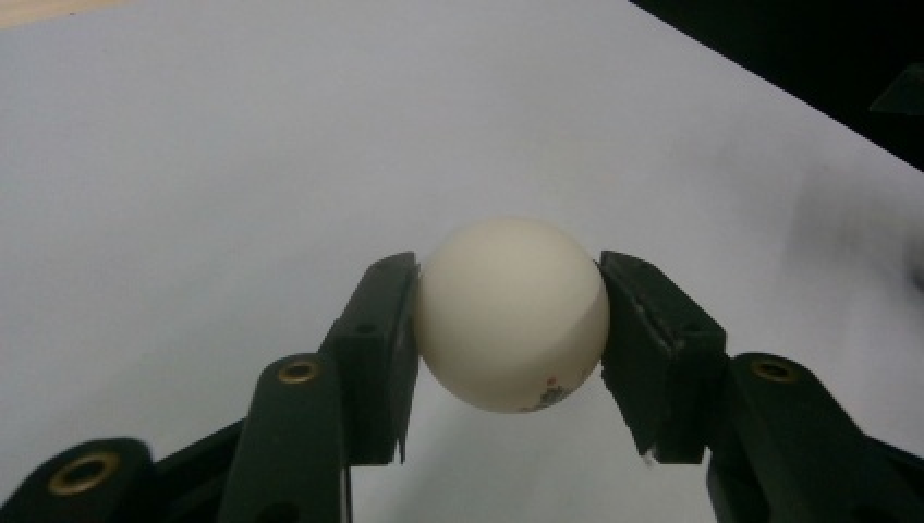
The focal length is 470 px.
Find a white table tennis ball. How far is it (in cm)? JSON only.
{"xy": [511, 306], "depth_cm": 6.8}
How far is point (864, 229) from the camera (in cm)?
32.8
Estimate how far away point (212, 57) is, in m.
0.261
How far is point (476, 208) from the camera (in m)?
0.246
